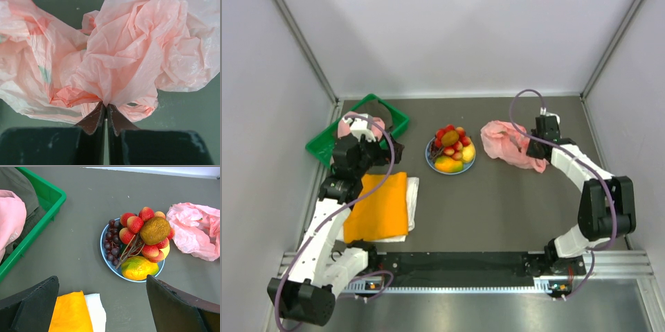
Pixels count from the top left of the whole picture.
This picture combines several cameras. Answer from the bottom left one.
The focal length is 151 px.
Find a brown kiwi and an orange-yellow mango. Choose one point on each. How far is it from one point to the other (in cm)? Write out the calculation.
Brown kiwi: at (155, 230), depth ≈ 31.5 cm
Orange-yellow mango: at (139, 268), depth ≈ 36.1 cm
Difference across the image ≈ 8.4 cm
Depth difference = 36.1 - 31.5 = 4.6 cm
Total distance = sqrt(difference across the image^2 + depth difference^2) = sqrt(8.4^2 + 4.6^2) = 9.6 cm
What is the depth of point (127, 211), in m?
0.50
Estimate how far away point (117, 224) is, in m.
0.40
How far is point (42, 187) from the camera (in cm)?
39.1
